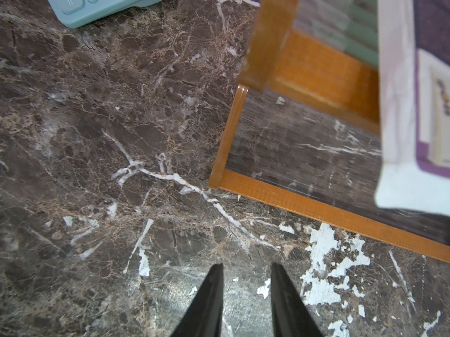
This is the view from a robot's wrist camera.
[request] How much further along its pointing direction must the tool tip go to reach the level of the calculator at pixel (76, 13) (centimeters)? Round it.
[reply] 17
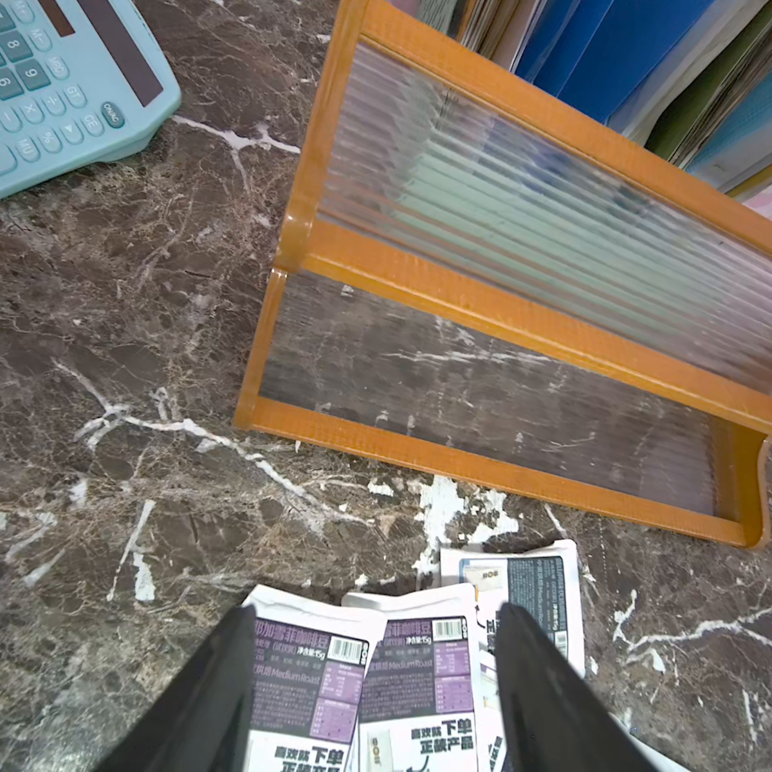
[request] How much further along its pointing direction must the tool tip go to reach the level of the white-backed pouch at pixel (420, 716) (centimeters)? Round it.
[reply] 10
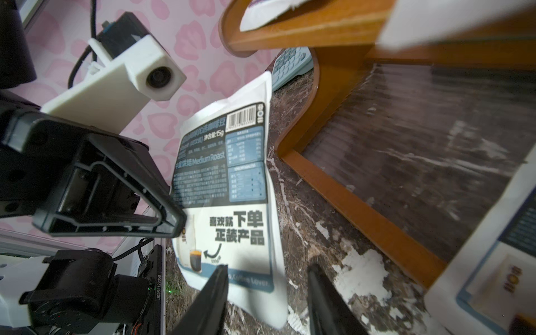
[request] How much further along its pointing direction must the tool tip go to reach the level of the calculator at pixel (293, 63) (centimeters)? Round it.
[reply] 36
